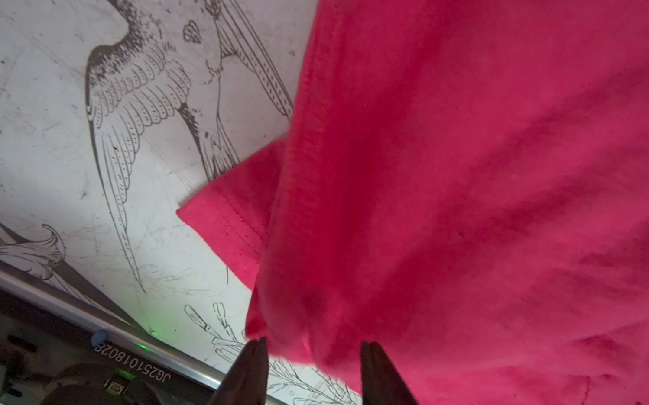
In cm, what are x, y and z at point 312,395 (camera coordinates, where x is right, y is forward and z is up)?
(-0.8, 18.4, -11.2)

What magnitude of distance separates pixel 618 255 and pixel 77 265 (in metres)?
0.249

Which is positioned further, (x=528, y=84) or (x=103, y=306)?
(x=103, y=306)

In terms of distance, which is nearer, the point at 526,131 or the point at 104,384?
the point at 526,131

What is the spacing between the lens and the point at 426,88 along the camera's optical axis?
0.357 feet

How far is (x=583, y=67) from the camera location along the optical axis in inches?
4.01

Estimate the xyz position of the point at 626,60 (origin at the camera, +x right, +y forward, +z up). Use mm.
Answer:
(102, 101, 45)

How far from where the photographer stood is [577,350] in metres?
0.140

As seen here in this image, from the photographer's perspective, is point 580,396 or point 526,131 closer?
point 526,131

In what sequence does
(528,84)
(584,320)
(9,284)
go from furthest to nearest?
1. (9,284)
2. (584,320)
3. (528,84)

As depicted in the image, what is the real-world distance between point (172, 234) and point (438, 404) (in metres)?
0.172

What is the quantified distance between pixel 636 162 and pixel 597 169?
1.2cm

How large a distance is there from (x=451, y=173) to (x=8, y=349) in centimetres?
24.3

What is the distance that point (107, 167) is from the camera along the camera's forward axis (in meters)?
0.131

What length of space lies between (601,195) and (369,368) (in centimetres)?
10.5

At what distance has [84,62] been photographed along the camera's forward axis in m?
0.115

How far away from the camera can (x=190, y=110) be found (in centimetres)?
12.2

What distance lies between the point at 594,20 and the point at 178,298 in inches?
8.22

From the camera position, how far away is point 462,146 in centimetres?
11.3

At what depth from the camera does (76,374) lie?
15.6 cm

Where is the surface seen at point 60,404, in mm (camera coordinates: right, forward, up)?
(-143, 156, -103)

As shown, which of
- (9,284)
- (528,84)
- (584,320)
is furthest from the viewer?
(9,284)

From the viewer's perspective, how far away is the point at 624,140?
4.21 inches
